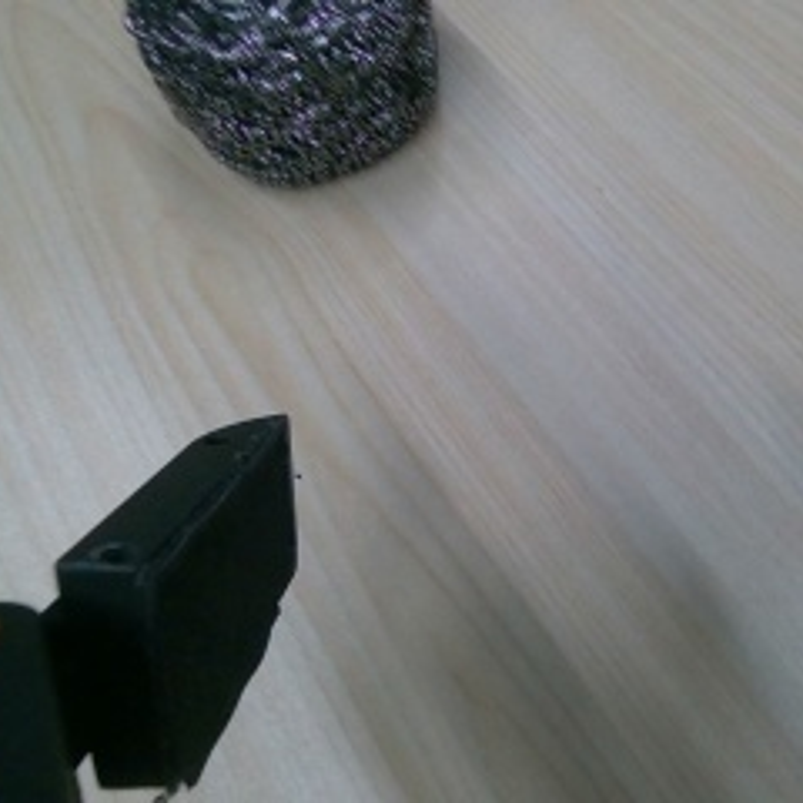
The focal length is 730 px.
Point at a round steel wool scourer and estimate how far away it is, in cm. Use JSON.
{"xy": [299, 81], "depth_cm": 13.4}
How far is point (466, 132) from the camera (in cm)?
16.6
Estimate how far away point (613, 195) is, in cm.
15.9
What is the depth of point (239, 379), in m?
0.148
